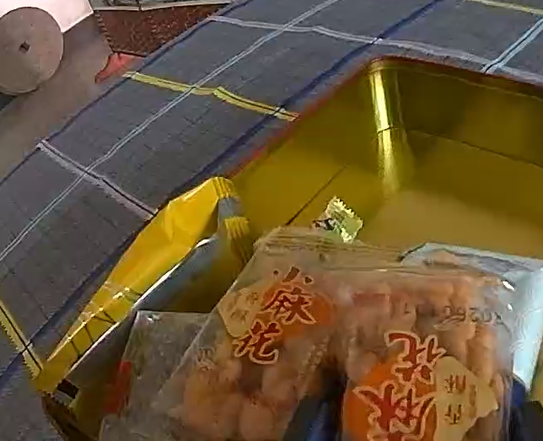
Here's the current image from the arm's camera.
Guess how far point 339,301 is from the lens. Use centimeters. Around 13.1 centimeters.
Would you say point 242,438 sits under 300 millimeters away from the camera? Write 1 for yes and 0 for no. 1
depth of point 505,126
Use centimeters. Its depth is about 23.7 centimeters.
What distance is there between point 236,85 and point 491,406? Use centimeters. Straight line: 33.8 centimeters.
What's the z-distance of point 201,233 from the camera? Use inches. Estimated at 7.4 inches.
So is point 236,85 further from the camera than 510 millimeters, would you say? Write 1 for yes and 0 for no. 0
